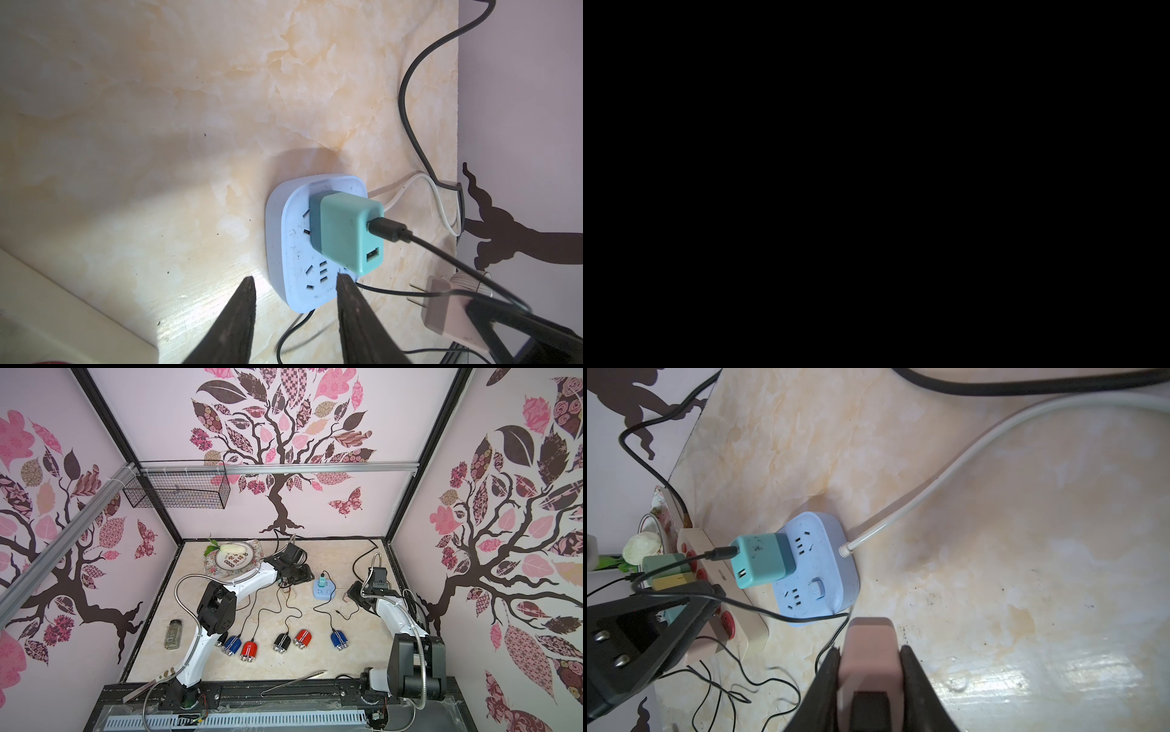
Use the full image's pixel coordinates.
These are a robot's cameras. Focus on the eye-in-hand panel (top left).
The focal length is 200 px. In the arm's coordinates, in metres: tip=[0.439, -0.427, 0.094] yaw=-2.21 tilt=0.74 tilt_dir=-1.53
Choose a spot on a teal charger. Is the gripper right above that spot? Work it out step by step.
Teal charger: pixel (343, 234)
Going straight down, the gripper lands at: (237, 243)
Gap right in the picture ≈ 0.044 m
Gap up in the picture ≈ 0.015 m
Picture right, in the arm's axes = (cos(yaw), sin(yaw)) = (cos(-2.21), sin(-2.21)) = (-0.597, -0.803)
Picture up, in the arm's axes = (-sin(yaw), cos(yaw)) = (0.803, -0.597)
Move = gap right × picture right + gap up × picture up = 0.044 × (-0.597, -0.803) + 0.015 × (0.803, -0.597) = (-0.014, -0.044) m
Goal = tip + move = (0.439, -0.427) + (-0.014, -0.044) = (0.425, -0.471) m
Length of the move = √((-0.014)² + (-0.044)²) = 0.046 m
Lined up (within 0.02 m)? 0.046 ≥ 0.02, so no
